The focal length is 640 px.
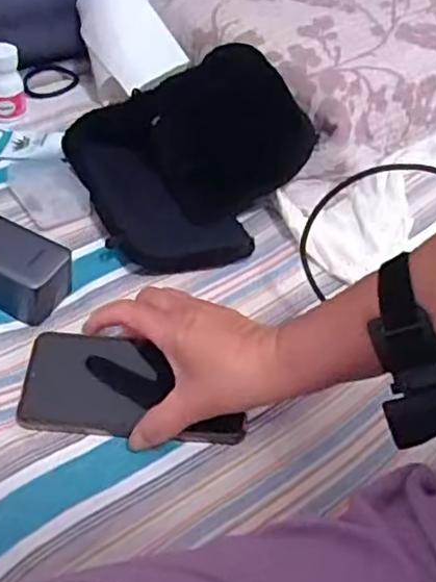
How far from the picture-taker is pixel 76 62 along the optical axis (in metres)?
0.81

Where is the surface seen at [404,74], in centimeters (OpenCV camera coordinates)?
(19.9, -23.1, 67.0)

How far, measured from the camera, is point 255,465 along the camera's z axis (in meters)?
0.48

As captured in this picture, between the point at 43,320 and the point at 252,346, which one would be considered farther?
the point at 43,320

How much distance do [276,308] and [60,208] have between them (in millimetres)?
227

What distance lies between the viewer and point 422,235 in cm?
66.5

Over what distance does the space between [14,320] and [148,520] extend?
0.20 meters

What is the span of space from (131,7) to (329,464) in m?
0.57

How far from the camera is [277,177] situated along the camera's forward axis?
61.7cm

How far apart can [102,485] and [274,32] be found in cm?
50.0

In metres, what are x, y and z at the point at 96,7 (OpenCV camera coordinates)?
(-0.149, -0.346, 0.739)

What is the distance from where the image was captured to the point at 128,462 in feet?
1.56

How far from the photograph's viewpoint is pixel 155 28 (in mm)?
747

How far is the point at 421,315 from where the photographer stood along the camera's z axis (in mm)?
393

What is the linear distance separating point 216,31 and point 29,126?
245 mm

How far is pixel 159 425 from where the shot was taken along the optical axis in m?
0.46

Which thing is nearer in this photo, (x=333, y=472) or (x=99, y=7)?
(x=333, y=472)

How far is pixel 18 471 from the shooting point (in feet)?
1.51

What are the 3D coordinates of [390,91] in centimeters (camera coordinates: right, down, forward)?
(18.1, -20.8, 65.7)

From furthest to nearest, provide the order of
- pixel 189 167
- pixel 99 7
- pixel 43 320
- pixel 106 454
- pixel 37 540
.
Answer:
1. pixel 99 7
2. pixel 189 167
3. pixel 43 320
4. pixel 106 454
5. pixel 37 540

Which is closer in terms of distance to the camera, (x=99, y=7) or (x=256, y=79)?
(x=256, y=79)

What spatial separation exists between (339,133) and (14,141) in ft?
1.18

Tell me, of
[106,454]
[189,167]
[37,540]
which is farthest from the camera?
[189,167]
